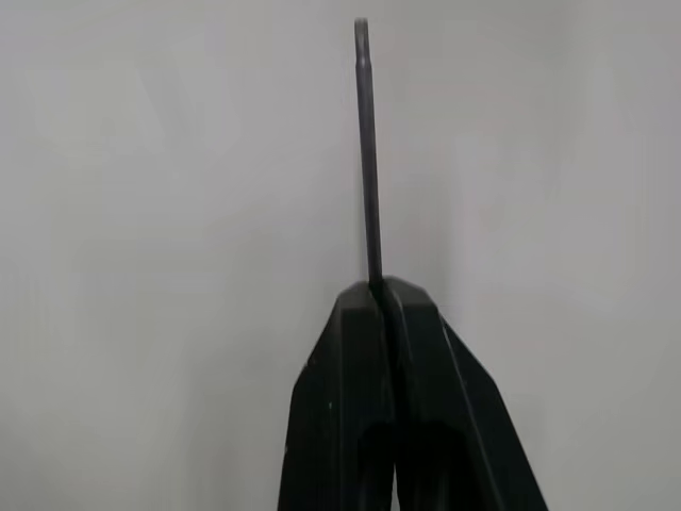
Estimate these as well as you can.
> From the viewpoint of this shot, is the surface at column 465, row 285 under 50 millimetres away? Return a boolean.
False
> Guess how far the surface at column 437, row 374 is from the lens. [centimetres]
6.3 centimetres.
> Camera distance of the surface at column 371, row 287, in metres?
0.090 metres.
